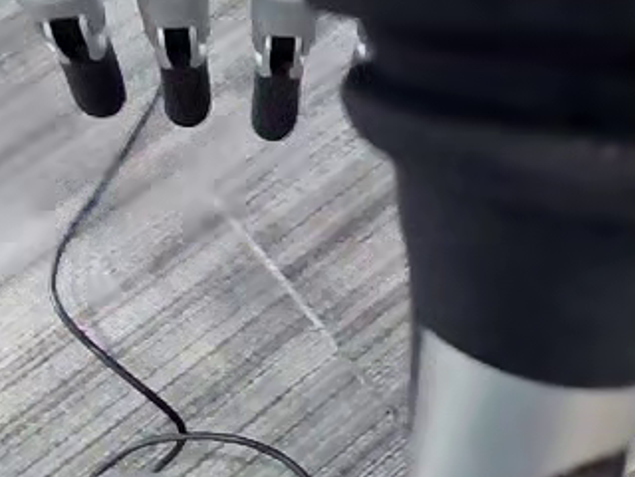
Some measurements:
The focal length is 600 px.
camera range to pixel column 266, row 205 (meters): 0.526
distance camera to pixel column 197, row 432 (meters): 0.456
pixel column 149, row 364 vs pixel column 441, row 382 nearer: pixel column 441, row 382
